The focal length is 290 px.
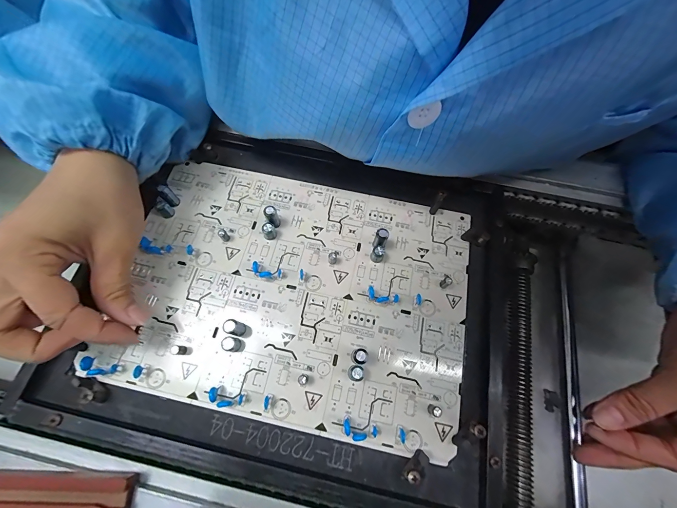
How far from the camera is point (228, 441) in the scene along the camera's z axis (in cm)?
19.4

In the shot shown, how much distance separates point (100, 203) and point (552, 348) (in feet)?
1.363

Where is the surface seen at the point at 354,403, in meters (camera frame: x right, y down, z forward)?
(0.011, 0.104, 0.204)

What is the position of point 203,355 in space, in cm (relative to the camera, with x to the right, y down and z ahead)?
(-9.8, 7.3, 21.3)

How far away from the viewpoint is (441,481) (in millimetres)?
187

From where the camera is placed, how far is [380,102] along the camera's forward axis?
172 mm

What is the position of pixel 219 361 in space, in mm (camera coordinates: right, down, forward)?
(-86, 78, 212)

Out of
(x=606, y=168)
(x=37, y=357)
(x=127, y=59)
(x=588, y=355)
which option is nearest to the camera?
(x=37, y=357)

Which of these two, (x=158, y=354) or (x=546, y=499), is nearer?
(x=158, y=354)

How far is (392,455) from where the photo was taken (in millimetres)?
194

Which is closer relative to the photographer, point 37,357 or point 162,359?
point 37,357

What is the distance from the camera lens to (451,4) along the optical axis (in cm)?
12.8

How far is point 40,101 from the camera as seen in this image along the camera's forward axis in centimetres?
16.5

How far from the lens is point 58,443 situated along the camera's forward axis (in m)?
0.187

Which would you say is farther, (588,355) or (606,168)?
(588,355)

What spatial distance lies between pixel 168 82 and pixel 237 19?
8.0 cm

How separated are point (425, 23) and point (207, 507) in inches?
11.17

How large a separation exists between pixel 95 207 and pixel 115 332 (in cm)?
7.7

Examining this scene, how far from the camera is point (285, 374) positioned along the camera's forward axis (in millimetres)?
210

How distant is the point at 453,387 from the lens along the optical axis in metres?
0.209

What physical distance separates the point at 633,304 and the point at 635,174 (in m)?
0.165

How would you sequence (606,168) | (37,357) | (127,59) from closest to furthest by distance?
(37,357)
(127,59)
(606,168)
